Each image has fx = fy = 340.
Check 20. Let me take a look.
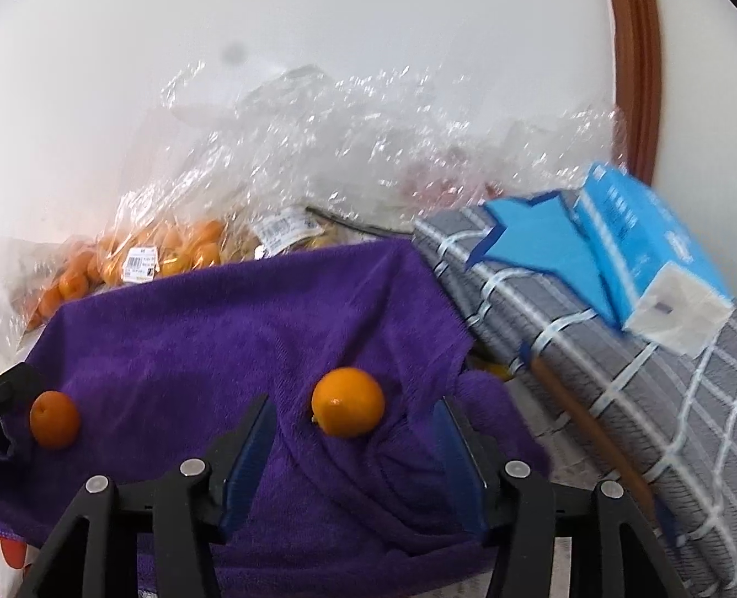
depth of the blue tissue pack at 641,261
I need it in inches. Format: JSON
{"answer_in": 6.1}
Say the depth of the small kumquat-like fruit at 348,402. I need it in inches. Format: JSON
{"answer_in": 5.9}
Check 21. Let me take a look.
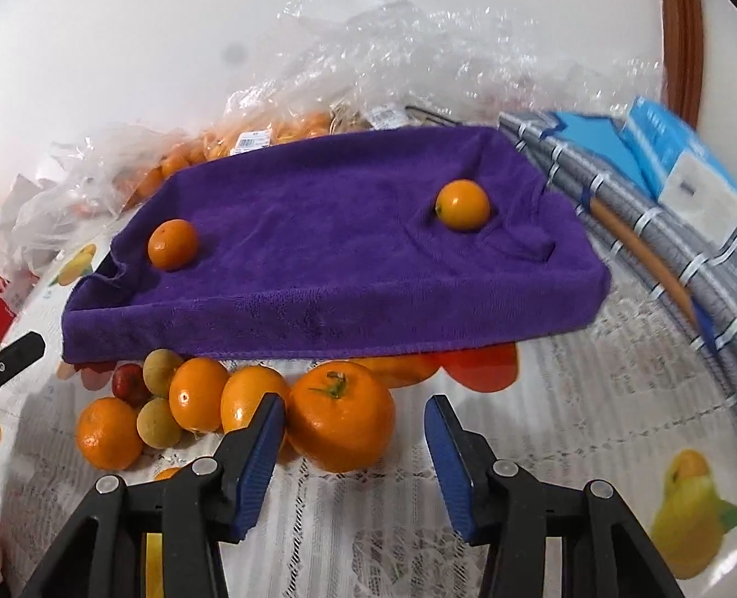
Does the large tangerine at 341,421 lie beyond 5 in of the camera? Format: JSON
{"answer": false}
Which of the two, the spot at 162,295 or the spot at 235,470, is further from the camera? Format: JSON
{"answer": "spot at 162,295"}
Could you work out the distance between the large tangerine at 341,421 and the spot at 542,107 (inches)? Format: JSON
{"answer_in": 16.4}
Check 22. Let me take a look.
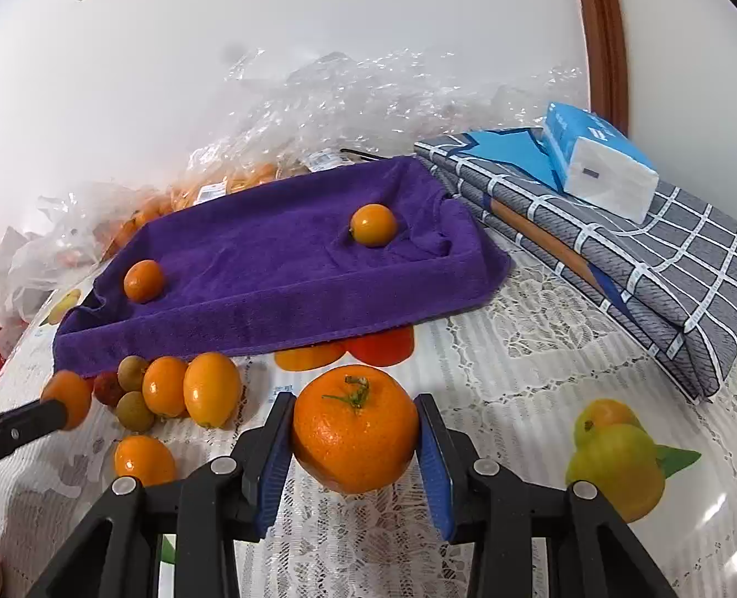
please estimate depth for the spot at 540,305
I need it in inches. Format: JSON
{"answer_in": 7.6}
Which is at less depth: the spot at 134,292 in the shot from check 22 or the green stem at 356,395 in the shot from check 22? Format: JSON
{"answer": "green stem at 356,395 in the shot from check 22"}
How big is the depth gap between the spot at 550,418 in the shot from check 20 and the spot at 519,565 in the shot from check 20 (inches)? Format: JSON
{"answer_in": 4.5}
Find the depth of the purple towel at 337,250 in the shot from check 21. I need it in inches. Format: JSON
{"answer_in": 8.5}
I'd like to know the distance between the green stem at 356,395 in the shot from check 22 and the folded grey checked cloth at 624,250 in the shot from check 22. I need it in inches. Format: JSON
{"answer_in": 6.8}
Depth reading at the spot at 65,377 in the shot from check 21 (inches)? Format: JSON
{"answer_in": 6.9}
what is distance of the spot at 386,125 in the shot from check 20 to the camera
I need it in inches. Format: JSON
{"answer_in": 12.6}
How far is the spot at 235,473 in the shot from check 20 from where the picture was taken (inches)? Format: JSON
{"answer_in": 2.8}
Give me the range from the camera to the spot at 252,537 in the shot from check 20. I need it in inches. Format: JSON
{"answer_in": 4.6}
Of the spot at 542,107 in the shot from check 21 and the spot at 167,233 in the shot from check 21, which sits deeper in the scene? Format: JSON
{"answer": "spot at 542,107 in the shot from check 21"}
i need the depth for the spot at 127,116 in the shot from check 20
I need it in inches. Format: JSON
{"answer_in": 11.1}
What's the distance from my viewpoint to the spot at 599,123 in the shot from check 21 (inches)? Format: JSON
{"answer_in": 10.3}
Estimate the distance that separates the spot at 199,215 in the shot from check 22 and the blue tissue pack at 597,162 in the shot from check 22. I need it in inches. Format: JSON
{"answer_in": 15.8}
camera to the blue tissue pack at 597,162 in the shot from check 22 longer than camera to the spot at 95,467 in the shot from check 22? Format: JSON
{"answer": true}
